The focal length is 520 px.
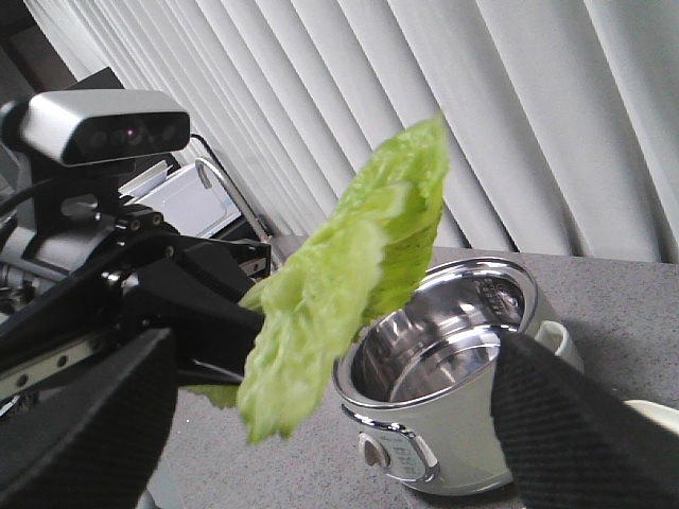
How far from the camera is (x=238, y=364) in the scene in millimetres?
211

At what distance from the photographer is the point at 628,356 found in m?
0.58

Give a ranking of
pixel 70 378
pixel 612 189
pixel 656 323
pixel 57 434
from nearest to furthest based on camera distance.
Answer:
1. pixel 57 434
2. pixel 70 378
3. pixel 656 323
4. pixel 612 189

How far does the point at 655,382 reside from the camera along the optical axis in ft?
1.75

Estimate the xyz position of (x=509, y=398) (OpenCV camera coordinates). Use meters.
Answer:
(0.037, 0.035, 0.114)

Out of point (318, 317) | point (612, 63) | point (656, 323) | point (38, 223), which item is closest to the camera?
point (318, 317)

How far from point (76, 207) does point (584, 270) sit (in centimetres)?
71.0

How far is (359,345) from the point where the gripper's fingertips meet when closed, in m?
0.51

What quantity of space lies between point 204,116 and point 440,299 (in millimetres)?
1224

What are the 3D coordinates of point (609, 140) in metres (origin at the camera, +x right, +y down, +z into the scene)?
(0.324, -0.118, 0.633)

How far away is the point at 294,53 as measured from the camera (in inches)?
41.01

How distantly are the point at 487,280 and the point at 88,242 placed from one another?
18.70 inches

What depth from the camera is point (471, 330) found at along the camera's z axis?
0.64 meters

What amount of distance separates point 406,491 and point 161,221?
458 millimetres

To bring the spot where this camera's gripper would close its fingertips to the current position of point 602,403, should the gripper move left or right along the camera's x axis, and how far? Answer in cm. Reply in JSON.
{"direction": "right", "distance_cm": 4.3}

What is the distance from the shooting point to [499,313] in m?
0.61

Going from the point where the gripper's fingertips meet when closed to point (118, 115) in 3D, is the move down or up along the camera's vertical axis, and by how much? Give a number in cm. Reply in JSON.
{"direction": "up", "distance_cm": 8.2}

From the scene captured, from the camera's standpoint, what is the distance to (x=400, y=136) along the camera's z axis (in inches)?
7.12

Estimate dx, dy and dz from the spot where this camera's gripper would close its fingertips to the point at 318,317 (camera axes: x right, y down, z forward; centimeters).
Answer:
(-0.6, -0.8, 2.7)

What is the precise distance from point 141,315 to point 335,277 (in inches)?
3.92

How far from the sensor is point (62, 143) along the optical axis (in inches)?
8.37

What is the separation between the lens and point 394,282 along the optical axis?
0.590 feet

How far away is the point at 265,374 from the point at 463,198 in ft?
2.62

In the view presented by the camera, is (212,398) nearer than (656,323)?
Yes

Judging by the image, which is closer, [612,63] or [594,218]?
[612,63]

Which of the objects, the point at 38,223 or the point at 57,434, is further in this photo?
the point at 38,223

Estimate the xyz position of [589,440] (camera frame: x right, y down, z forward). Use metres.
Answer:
(0.040, 0.032, 0.084)
